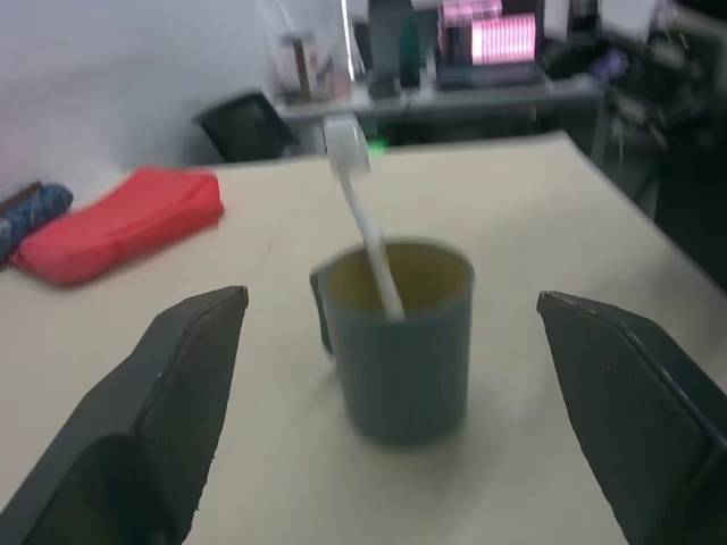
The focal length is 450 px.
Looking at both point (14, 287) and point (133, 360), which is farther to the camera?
point (14, 287)

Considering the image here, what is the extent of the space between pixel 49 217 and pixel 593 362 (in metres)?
0.71

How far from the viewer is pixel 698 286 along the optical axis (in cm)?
34.9

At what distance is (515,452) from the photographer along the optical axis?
23.9cm

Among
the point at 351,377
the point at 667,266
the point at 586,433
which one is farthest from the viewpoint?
the point at 667,266

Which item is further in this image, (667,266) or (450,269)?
(667,266)

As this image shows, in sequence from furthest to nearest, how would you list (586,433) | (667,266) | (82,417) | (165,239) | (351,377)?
(165,239), (667,266), (351,377), (586,433), (82,417)

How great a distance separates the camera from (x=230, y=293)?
0.302 feet

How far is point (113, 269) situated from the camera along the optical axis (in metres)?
0.51

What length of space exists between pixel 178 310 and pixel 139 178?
26.93 inches

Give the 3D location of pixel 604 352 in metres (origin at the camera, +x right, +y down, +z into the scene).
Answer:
(0.042, 0.014, 0.077)

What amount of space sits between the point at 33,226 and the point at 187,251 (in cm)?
22.8

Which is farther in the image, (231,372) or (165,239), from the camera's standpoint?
(165,239)

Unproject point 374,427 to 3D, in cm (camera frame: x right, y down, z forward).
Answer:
(0.6, 8.5, 24.8)

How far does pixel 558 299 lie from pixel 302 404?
0.735 ft

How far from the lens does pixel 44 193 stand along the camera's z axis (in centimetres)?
62.2

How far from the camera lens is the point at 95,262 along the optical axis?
0.49 metres

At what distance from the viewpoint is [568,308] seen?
3.58 inches

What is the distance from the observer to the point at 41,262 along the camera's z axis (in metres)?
0.50

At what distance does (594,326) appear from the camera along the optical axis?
0.265 ft

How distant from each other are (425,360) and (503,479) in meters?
0.07

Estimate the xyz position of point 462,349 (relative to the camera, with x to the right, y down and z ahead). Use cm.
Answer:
(5.3, 4.0, 24.0)

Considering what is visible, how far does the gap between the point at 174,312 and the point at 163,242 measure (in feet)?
1.66
